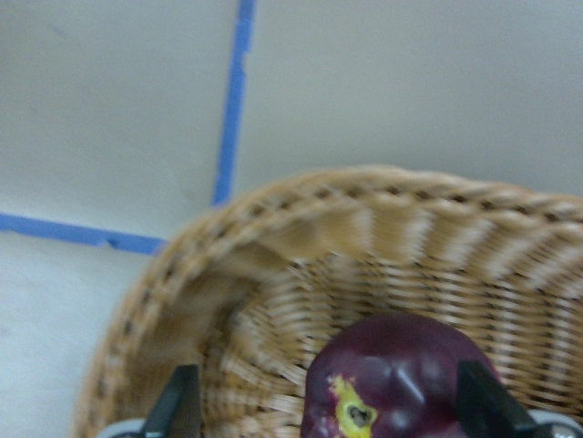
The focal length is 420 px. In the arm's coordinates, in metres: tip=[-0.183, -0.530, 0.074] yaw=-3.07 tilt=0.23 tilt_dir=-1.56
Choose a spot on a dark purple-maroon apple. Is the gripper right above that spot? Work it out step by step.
Dark purple-maroon apple: pixel (381, 382)
Spot straight below the gripper: (323, 368)
Offset right in the image ≈ 0.020 m
Offset up in the image ≈ -0.002 m
Image right, in the arm's axes = (cos(yaw), sin(yaw)) = (cos(-3.07), sin(-3.07)) = (-0.997, -0.072)
Image up, in the arm's axes = (-sin(yaw), cos(yaw)) = (0.072, -0.997)
Move = offset right × image right + offset up × image up = 0.020 × (-0.997, -0.072) + (-0.002) × (0.072, -0.997) = (-0.020, 0.001) m
Target = tip + move = (-0.183, -0.530) + (-0.020, 0.001) = (-0.203, -0.529) m
Length of the move = √((-0.020)² + 0.001²) = 0.02002 m
Lined up (within 0.02 m)? 0.02002 ≥ 0.02, so no
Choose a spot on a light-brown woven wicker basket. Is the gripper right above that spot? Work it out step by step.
Light-brown woven wicker basket: pixel (250, 291)
Spot straight below the gripper: (323, 368)
Offset right in the image ≈ -0.033 m
Offset up in the image ≈ 0.028 m
Image right, in the arm's axes = (cos(yaw), sin(yaw)) = (cos(-3.07), sin(-3.07)) = (-0.997, -0.072)
Image up, in the arm's axes = (-sin(yaw), cos(yaw)) = (0.072, -0.997)
Move = offset right × image right + offset up × image up = -0.033 × (-0.997, -0.072) + 0.028 × (0.072, -0.997) = (0.035, -0.026) m
Target = tip + move = (-0.183, -0.530) + (0.035, -0.026) = (-0.148, -0.556) m
Length of the move = √(0.035² + (-0.026)²) = 0.044 m
Lined up (within 0.02 m)? 0.044 ≥ 0.02, so no
